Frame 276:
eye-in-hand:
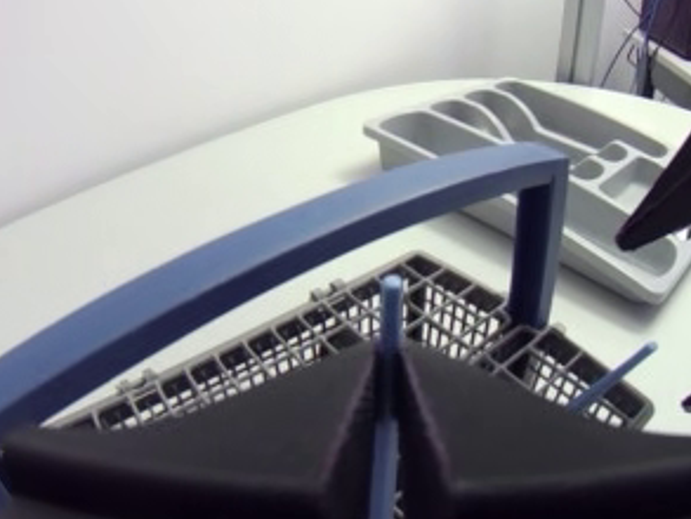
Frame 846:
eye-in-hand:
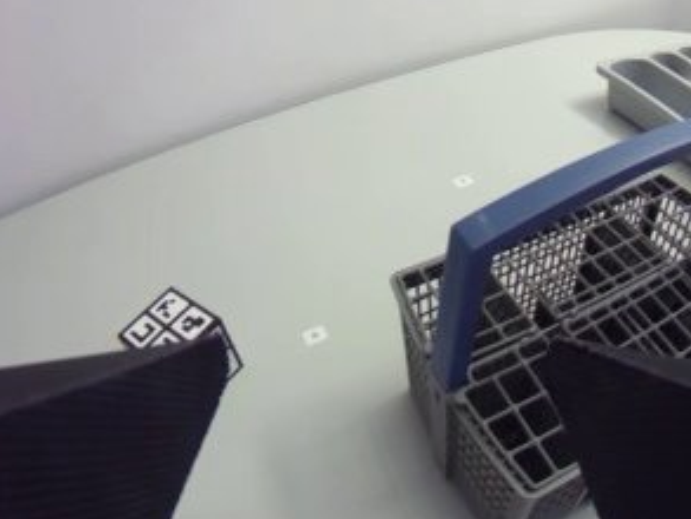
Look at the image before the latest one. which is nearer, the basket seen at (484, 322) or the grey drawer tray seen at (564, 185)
grey drawer tray
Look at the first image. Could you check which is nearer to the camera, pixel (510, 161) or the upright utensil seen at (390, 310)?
upright utensil seen at (390, 310)
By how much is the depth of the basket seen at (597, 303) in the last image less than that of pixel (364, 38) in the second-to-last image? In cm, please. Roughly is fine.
55
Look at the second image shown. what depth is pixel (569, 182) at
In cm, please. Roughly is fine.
19
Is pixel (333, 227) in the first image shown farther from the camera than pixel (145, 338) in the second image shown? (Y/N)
N
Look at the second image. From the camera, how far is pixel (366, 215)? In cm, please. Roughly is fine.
53
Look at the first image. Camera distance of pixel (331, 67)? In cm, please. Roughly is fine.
80
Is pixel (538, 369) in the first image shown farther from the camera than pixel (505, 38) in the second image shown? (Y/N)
N
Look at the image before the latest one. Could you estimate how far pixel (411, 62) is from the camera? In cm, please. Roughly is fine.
91
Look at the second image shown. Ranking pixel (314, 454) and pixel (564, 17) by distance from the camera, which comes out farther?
pixel (564, 17)
